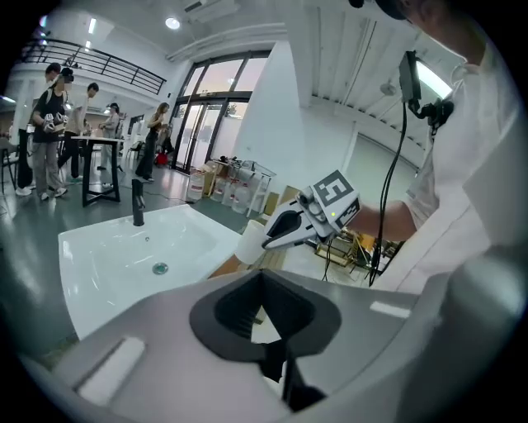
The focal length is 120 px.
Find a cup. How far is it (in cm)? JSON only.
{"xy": [250, 242], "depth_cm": 23.8}
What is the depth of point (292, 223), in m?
0.250
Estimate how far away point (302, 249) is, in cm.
220.5
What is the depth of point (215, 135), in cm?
300.6
